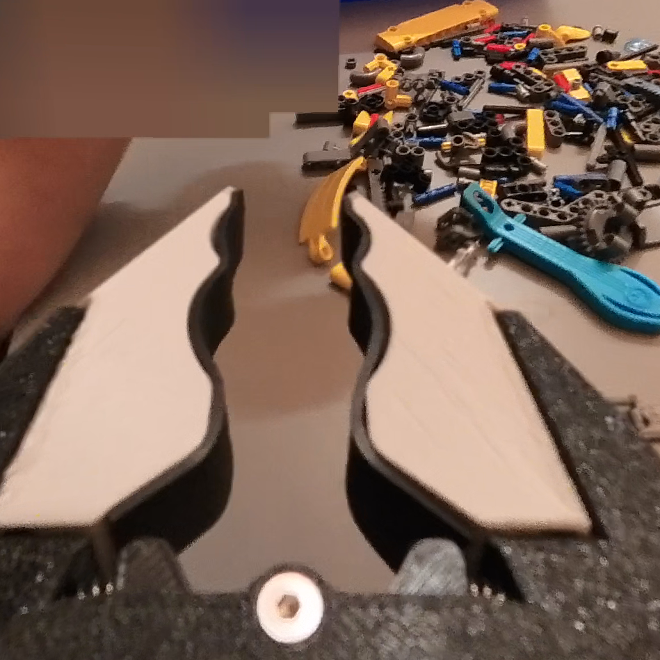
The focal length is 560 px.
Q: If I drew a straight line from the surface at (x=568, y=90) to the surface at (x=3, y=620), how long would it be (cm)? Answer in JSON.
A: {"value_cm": 36.0}
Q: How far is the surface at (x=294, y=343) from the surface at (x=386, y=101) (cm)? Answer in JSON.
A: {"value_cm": 17.3}
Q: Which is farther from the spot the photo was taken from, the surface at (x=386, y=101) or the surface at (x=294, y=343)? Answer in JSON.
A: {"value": "surface at (x=386, y=101)"}
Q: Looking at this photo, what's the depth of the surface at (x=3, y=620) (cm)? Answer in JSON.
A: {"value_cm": 5.8}
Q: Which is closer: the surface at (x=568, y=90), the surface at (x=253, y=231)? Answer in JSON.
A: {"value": "surface at (x=253, y=231)"}
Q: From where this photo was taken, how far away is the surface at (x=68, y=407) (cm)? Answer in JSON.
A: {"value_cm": 7.7}
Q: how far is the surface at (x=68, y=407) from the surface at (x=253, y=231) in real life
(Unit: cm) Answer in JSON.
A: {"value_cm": 20.7}
